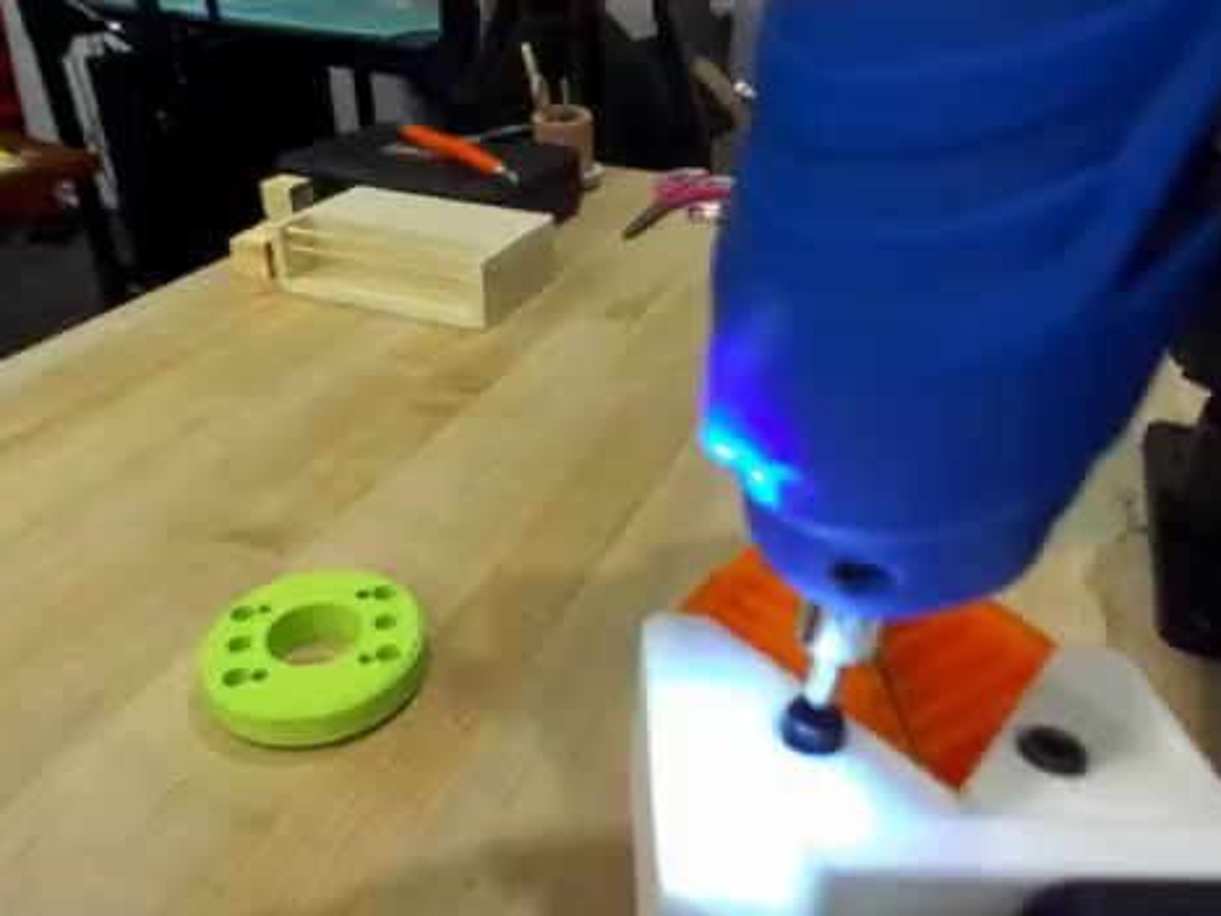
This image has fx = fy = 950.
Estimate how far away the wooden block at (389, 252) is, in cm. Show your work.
Actual size ≈ 21.1 cm
Edges: (279, 236), (550, 276)
Apparent size = √((550 − 279)² + (276 − 236)²) = 274 px
Distance = focal length × actual size ÷ apparent size = 950 × 21.1 ÷ 274 = 73.2 cm
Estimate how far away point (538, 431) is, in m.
0.560
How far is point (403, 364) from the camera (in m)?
0.635
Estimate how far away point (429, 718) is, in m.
0.375
